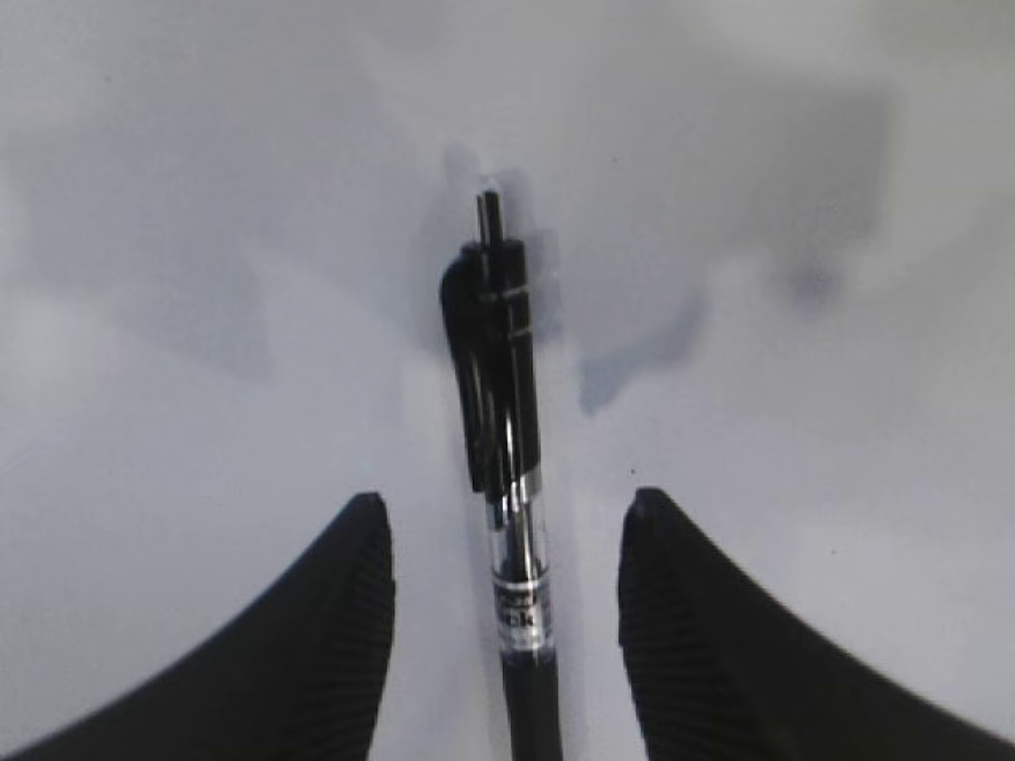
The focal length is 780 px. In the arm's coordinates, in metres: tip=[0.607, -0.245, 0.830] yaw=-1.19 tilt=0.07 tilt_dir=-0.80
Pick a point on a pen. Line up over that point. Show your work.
Pen: at (505, 476)
Where the gripper would land: (491, 437)
Offset right in the picture ≈ 0.002 m
Offset up in the picture ≈ -0.008 m
Picture right, in the arm's axes = (cos(yaw), sin(yaw)) = (cos(-1.19), sin(-1.19)) = (0.372, -0.928)
Picture up, in the arm's axes = (-sin(yaw), cos(yaw)) = (0.928, 0.372)
Move = offset right × picture right + offset up × picture up = 0.002 × (0.372, -0.928) + (-0.008) × (0.928, 0.372) = (-0.007, -0.005) m
Target = tip + move = (0.607, -0.245) + (-0.007, -0.005) = (0.600, -0.250) m
Distance to move = √((-0.007)² + (-0.005)²) = 0.009 m
Already lined up (within 0.02 m)? 0.009 < 0.02, so yes
